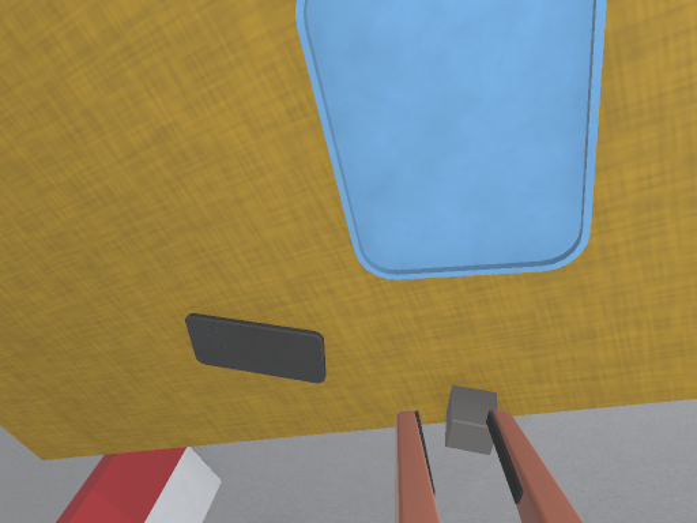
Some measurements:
- depth of the phone at (257,347)
Answer in a sentence.
- In this image, the depth of the phone at (257,347) is roughly 48.1 centimetres.
- What's the depth to the cube at (470,420)? Answer in a sentence.
- From the viewpoint of this photo, the cube at (470,420) is 42.5 centimetres away.
- what is distance of the tray at (459,128) to the camera
Answer in a sentence.
- The estimated depth of the tray at (459,128) from the camera is 31.1 centimetres.
- I'd like to know which is nearer the camera: the surface at (458,501) or the surface at (543,307). Answer in a sentence.
- In the comparison between the surface at (458,501) and the surface at (543,307), the closer to the camera is the surface at (543,307).
- what depth is the surface at (410,345) at
Answer in a sentence.
- The z-distance from the camera to the surface at (410,345) is 44.2 centimetres.
- Which is further off, the surface at (10,304) or the surface at (262,18)? Answer in a sentence.
- Of the two, the surface at (10,304) and the surface at (262,18), the farther is the surface at (10,304).
- From where this photo was taken, how far away is the surface at (406,76)? Answer in a sentence.
- The distance from the camera to the surface at (406,76) is 30.0 centimetres.
- What is the true 3D distance from the tray at (459,128) to the cube at (470,420)? Answer in a sentence.
- The estimated distance from the cube at (470,420) to the tray at (459,128) is 27.2 centimetres.
